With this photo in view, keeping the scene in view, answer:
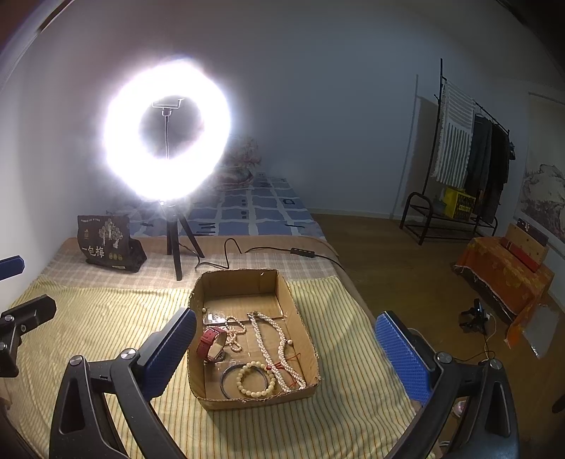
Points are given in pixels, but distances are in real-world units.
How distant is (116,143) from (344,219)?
1808mm

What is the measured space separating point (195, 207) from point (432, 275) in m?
1.475

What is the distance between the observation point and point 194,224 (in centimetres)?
79.2

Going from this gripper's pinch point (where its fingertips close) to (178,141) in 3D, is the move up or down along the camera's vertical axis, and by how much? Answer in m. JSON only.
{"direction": "up", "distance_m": 0.260}

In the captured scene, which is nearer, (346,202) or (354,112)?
(354,112)

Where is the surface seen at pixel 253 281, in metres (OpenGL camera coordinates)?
(-0.065, -0.076, -0.450)

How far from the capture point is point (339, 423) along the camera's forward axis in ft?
0.746

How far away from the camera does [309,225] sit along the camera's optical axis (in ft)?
2.847

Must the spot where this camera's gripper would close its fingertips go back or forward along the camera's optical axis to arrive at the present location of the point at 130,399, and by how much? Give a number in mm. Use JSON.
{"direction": "back", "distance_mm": 89}

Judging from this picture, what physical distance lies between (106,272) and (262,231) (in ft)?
1.787

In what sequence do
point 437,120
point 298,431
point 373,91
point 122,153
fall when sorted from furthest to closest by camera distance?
point 373,91 → point 437,120 → point 122,153 → point 298,431

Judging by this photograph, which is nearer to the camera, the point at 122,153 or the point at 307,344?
the point at 307,344

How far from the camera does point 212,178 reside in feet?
3.813

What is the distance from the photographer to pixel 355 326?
0.399 metres

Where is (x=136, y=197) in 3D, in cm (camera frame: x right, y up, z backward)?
(-88.4, 28.5, -105.8)

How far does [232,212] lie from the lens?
929mm

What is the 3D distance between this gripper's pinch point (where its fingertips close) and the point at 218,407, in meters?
0.219

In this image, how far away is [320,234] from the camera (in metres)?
0.802

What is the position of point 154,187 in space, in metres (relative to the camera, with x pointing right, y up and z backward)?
(-0.293, 0.132, -0.416)

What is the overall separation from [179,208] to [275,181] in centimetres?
113.1

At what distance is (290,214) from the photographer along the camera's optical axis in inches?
38.49

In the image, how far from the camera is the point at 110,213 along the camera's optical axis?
0.833 metres

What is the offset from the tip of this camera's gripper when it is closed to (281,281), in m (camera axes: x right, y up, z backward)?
(-0.006, -0.034, -0.295)

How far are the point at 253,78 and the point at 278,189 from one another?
0.957 m

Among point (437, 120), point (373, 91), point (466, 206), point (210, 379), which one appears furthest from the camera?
point (466, 206)

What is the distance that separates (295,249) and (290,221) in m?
0.275

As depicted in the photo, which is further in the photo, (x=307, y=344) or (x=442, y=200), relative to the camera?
(x=442, y=200)
